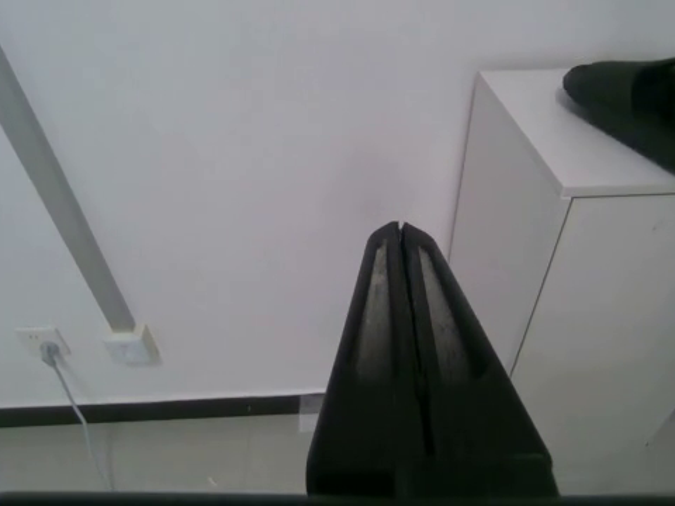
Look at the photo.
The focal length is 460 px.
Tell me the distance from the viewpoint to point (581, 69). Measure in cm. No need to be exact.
52 centimeters, roughly.

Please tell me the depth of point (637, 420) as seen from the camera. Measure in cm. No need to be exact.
67 centimeters.

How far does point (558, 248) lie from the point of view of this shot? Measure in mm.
Estimated at 414 millimeters.

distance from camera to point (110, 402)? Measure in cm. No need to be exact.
I'd estimate 112 centimeters.

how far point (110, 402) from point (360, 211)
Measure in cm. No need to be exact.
That's roughly 80 centimeters.

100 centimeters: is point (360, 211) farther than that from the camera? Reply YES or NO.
NO

